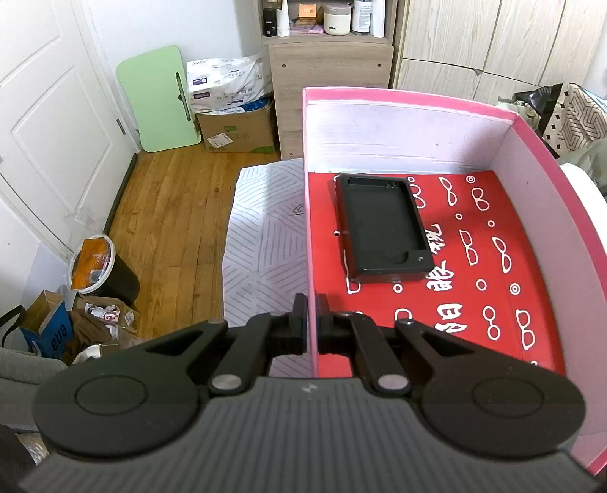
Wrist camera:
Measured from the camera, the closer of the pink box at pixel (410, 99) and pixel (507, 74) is the pink box at pixel (410, 99).
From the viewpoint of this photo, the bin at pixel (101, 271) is 73.8 centimetres away.
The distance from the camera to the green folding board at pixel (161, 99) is 116.3 centimetres.
